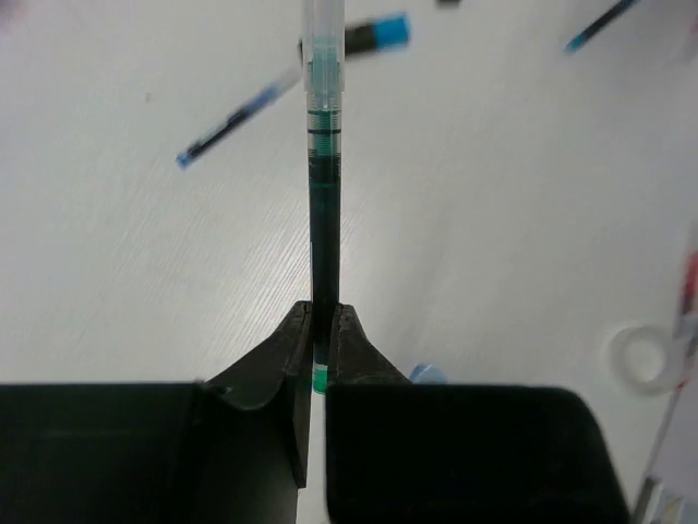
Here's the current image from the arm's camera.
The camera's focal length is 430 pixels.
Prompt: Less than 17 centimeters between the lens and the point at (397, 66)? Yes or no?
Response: No

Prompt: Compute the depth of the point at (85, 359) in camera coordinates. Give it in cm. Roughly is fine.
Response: Maybe 36 centimeters.

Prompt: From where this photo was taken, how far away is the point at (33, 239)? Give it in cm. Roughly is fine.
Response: It's 38 centimeters away.

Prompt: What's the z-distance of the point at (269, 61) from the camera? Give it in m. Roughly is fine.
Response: Depth: 0.41 meters.

